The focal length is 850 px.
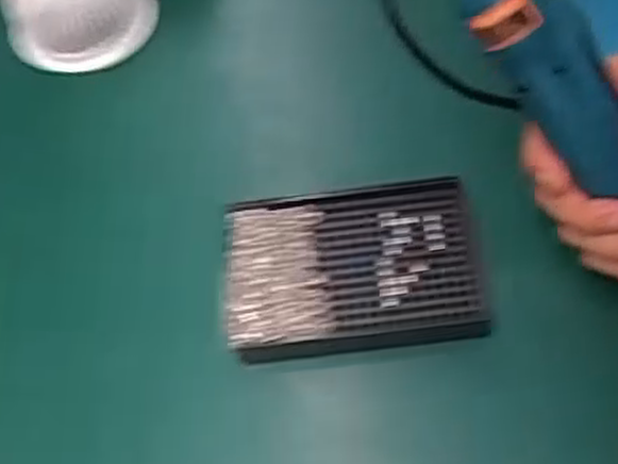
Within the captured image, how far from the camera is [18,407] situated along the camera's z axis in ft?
1.598

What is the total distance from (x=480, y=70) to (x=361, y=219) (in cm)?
12.1

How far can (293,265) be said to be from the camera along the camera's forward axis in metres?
0.465

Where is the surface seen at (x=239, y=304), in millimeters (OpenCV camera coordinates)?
(-37, 39, 451)

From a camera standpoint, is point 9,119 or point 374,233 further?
point 9,119

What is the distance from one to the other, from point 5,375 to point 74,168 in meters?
0.131

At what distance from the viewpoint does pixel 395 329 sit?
45.1 cm

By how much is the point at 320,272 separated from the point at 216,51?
19.1 centimetres

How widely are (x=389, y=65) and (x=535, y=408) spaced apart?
24.8 centimetres

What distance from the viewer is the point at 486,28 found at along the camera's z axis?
1.224 feet

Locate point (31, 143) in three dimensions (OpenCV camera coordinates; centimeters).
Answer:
(-17.1, -5.5, 52.1)

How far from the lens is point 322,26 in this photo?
0.582 meters

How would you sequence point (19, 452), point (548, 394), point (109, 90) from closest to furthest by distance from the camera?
point (548, 394) < point (19, 452) < point (109, 90)

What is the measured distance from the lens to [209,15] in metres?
0.579

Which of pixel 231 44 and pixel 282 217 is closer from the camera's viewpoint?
pixel 282 217

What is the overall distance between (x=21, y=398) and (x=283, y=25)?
0.969 feet

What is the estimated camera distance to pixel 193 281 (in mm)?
527

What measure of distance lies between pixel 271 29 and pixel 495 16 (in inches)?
9.52

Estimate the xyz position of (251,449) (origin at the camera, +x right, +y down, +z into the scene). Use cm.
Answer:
(-3.5, 13.4, 52.4)

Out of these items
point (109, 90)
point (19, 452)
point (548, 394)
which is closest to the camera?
point (548, 394)

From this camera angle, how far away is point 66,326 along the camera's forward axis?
0.491 metres

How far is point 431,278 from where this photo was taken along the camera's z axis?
45.7 cm
